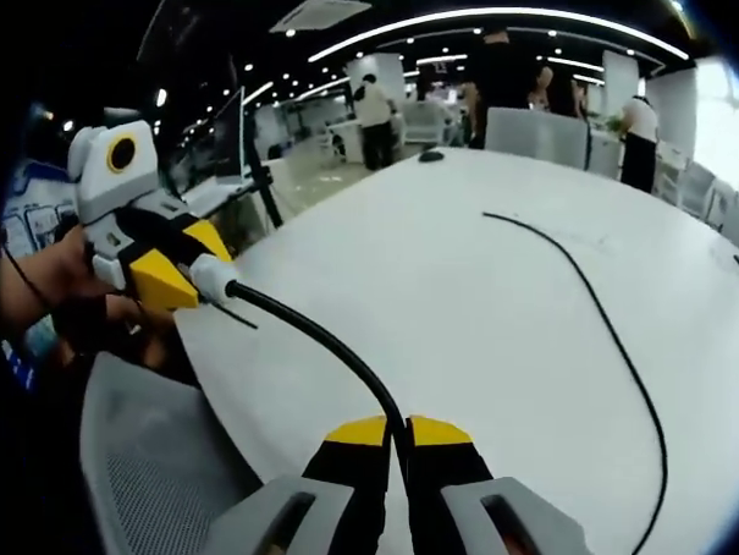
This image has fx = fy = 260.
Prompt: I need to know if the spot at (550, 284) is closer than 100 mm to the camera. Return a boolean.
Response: False

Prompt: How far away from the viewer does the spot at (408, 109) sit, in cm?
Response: Approximately 273.6 cm

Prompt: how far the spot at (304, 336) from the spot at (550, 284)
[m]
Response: Approximately 0.351 m

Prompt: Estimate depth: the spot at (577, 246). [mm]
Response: Approximately 355 mm

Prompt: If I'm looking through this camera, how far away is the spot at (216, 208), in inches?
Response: Approximately 20.0 in

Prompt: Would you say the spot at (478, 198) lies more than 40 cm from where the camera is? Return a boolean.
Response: True

